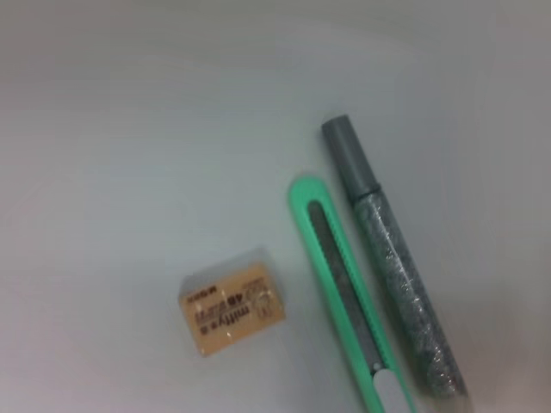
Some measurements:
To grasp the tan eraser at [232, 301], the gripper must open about 0.8 inches.
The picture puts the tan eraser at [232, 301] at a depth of 7.0 inches.
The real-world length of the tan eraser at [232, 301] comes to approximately 1.3 inches.
